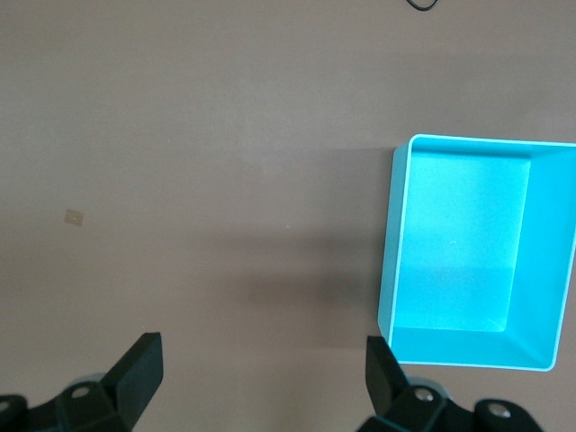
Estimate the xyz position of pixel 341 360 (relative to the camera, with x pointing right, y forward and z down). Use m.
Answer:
(0.088, 0.594, 0.245)

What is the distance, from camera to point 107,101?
544 millimetres

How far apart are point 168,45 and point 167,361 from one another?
0.519m

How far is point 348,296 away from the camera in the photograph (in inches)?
22.82

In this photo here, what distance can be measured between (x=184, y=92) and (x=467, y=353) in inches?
22.84

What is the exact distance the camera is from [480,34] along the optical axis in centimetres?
52.6

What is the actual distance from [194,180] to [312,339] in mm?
330

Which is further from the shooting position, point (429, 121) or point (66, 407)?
point (429, 121)

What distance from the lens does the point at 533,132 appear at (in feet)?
1.782

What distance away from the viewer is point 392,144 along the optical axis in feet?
1.798

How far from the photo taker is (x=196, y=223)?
1.861ft

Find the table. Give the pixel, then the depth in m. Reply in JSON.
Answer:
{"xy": [198, 136], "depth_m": 0.550}

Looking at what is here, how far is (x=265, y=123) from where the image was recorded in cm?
54.6

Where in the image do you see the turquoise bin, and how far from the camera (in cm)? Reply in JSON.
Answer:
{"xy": [388, 271], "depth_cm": 52.7}

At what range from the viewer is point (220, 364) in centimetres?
59.7

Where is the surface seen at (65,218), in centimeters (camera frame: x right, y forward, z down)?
(-37.1, 56.9, 0.1)

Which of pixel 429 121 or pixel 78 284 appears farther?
pixel 78 284

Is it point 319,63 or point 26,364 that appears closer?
point 319,63

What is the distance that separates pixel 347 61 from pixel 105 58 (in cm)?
37.5
